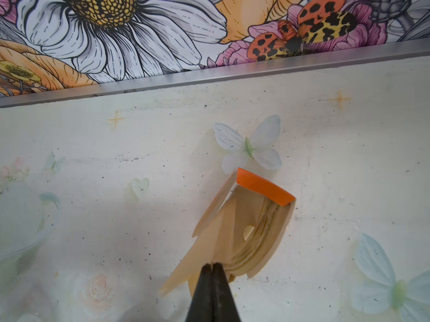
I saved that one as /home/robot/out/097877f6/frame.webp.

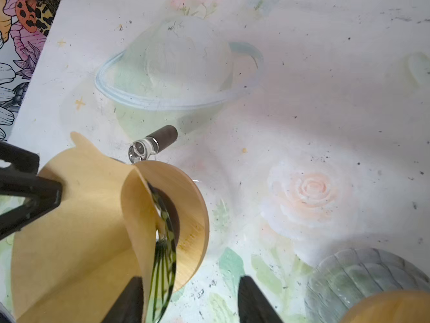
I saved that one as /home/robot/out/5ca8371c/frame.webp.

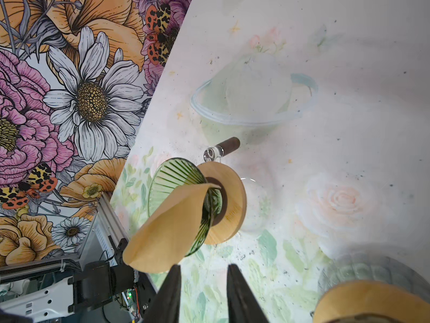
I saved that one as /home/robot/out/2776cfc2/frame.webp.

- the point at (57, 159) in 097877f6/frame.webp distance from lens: 35.1cm
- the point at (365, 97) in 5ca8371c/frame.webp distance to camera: 25.8cm
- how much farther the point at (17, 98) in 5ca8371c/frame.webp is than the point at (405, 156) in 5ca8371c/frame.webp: 20.0cm
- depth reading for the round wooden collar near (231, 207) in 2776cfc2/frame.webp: 21.3cm
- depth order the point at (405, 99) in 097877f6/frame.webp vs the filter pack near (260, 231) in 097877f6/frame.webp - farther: the point at (405, 99) in 097877f6/frame.webp
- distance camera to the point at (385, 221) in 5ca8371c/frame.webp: 23.9cm
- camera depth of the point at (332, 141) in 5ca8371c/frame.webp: 26.0cm
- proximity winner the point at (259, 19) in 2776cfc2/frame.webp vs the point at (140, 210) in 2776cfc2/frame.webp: the point at (259, 19) in 2776cfc2/frame.webp
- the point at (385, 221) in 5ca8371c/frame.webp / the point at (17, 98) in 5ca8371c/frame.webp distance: 67.4cm
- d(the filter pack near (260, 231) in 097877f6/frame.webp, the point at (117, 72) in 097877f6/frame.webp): 38.8cm
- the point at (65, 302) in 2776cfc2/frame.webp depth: 31.5cm
